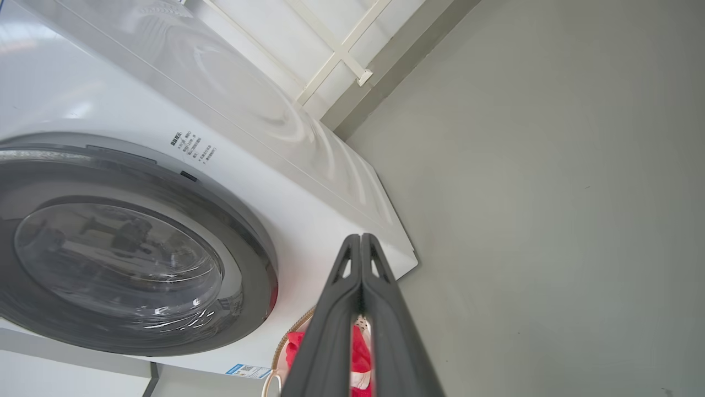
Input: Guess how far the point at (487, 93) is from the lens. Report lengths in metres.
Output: Roughly 0.695 m.
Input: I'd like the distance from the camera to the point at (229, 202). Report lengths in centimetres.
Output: Roughly 39.9 cm.
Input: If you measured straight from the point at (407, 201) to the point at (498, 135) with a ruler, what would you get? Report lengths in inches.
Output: Roughly 10.3 in.
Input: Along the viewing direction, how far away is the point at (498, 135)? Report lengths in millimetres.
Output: Roughly 605 mm.
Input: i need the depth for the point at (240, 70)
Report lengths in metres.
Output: Roughly 0.558 m.
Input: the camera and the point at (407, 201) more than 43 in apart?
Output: No.
